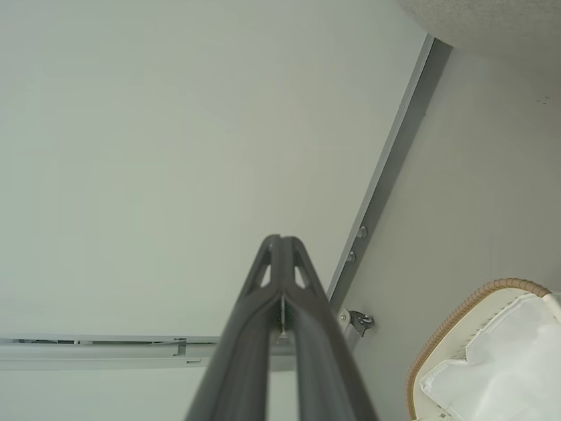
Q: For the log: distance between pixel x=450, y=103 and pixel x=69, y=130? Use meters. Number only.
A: 0.757
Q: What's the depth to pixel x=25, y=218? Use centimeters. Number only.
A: 67.8
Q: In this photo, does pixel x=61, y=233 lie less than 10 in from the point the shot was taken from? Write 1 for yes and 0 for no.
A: 0
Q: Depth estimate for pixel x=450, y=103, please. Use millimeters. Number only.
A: 679
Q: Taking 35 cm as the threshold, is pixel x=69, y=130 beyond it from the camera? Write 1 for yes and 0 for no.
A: 1
